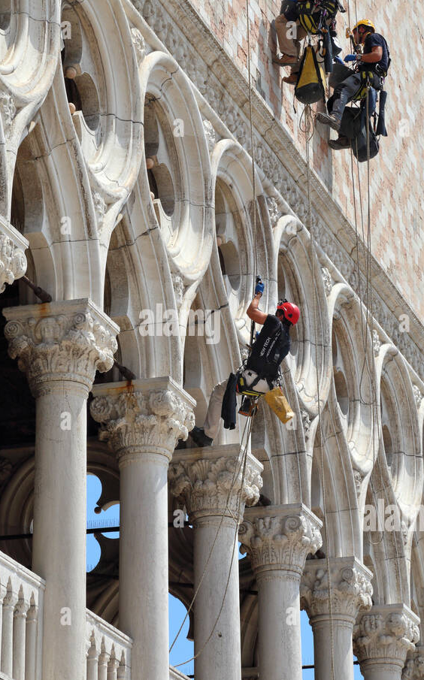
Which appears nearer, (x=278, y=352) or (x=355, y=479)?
(x=278, y=352)

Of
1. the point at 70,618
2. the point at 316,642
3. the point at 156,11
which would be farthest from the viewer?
the point at 316,642

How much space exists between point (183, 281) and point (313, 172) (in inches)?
148

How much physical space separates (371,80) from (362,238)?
1852 millimetres

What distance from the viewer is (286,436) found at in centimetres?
1877

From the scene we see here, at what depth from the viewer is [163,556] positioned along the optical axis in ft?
50.9

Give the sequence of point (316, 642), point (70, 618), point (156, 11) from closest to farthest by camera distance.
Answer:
1. point (70, 618)
2. point (156, 11)
3. point (316, 642)

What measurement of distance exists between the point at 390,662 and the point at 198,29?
726cm

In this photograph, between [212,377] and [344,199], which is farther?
[344,199]

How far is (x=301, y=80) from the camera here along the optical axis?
19.3 metres

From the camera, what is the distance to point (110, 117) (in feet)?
51.7

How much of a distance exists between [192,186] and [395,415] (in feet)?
19.8

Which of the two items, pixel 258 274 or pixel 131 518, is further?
pixel 258 274

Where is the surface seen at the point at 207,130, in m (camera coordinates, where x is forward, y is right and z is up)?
(17.47, -0.04, 1.70)

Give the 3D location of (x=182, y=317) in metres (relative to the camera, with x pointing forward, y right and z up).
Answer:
(16.45, -0.23, 0.17)

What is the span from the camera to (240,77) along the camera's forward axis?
18245 mm

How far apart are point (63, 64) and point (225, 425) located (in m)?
2.88

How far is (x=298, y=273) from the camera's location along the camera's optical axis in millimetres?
19692

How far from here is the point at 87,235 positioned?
14.9 meters

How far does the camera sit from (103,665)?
48.1 feet

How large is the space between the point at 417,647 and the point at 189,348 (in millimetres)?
6885

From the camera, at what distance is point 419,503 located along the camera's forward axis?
2255 centimetres

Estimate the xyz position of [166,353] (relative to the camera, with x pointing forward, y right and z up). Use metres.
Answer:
(16.11, -0.34, -0.10)
